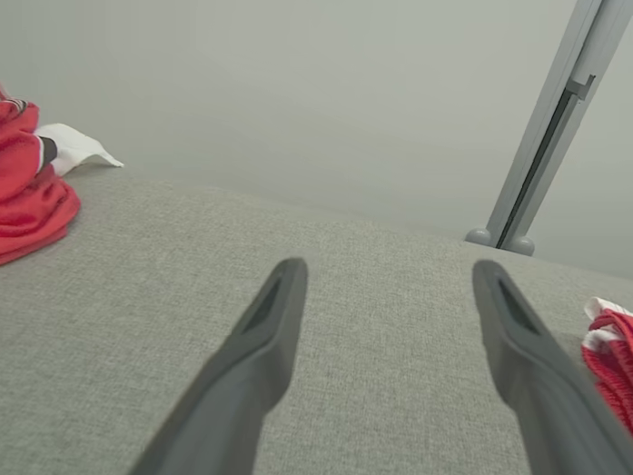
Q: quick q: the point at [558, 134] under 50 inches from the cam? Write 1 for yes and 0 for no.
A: 1
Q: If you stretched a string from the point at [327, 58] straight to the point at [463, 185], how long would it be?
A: 10.4 inches
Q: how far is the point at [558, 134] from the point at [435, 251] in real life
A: 14.9 inches
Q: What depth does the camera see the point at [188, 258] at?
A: 12.0 inches
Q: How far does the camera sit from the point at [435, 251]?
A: 14.2 inches
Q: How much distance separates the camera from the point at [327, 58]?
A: 23.6 inches
